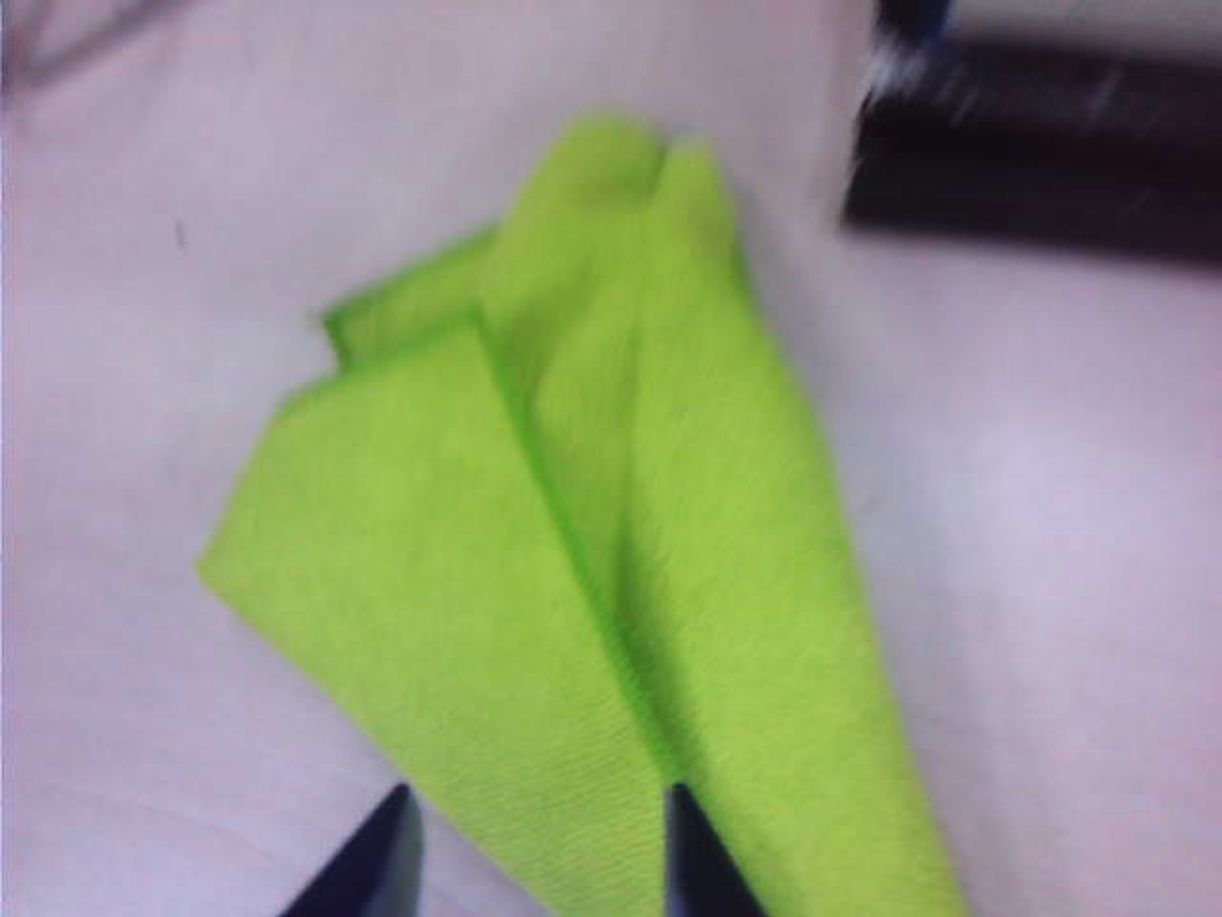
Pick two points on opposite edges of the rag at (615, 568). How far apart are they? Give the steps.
Actual span ≈ 15.3 cm
Opposite edges: (298, 668), (842, 498)
Apparent span = √((842 - 298)² + (668 - 498)²) = 570 px
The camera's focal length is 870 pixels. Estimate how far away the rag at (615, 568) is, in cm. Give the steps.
Depth = focal length · actual span / apparent span = 870 · 15.3 / 570 = 23.4 cm
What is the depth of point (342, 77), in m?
0.313
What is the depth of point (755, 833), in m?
0.209
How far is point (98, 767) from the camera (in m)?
0.268
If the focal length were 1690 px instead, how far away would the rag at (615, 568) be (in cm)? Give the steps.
Depth = focal length · actual span / apparent span = 1690 · 15.3 / 570 = 45.4 cm
